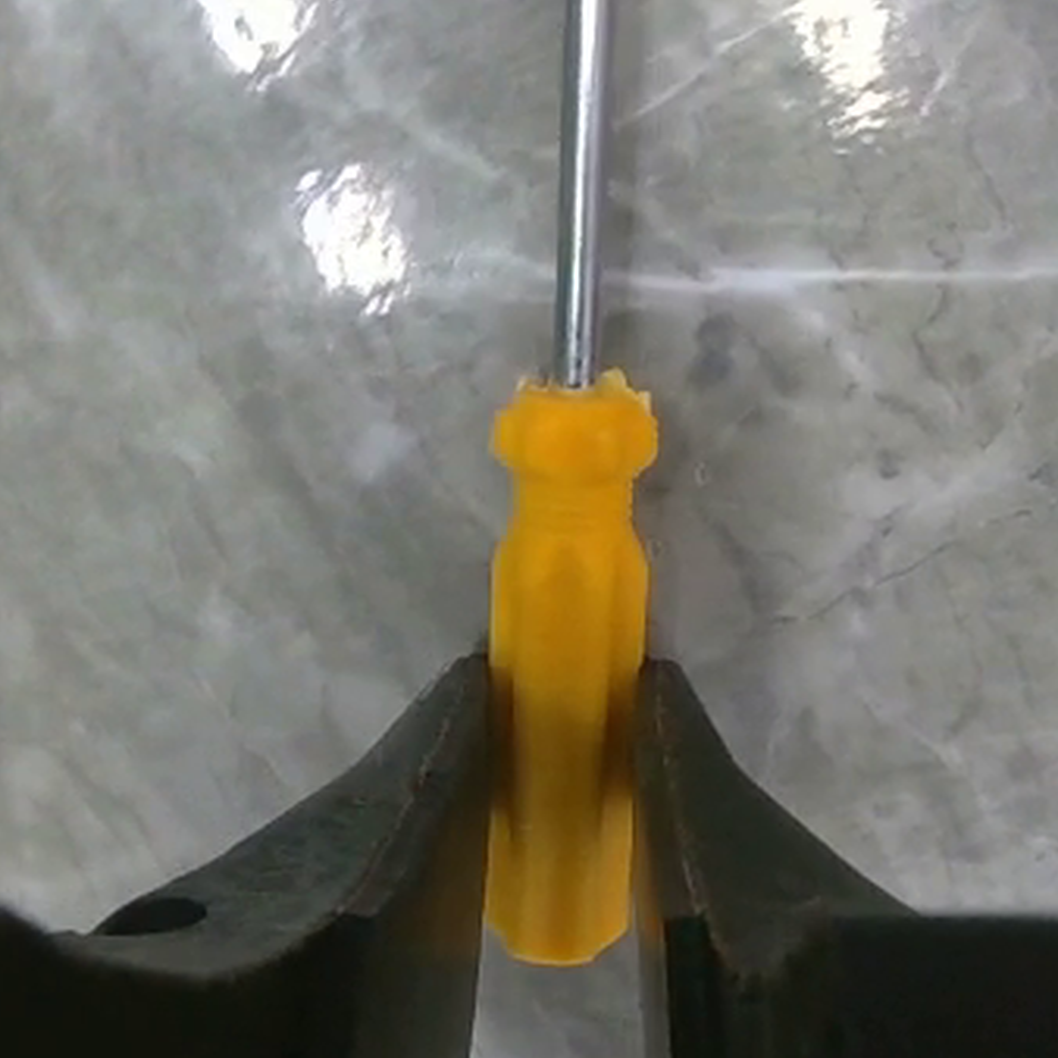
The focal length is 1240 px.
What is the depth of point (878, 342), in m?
0.14
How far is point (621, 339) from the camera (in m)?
0.14
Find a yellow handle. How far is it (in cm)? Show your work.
Location: (571, 571)
Opposite edges: (566, 962), (575, 393)
Size in pixels = sqrt((575 - 566)**2 + (962 - 393)**2) = 569 px
Actual size ~ 6.6 cm
Depth = focal length * actual size / size in pixels = 1240 * 6.6 / 569 = 14.4 cm
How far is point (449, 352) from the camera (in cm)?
14.3
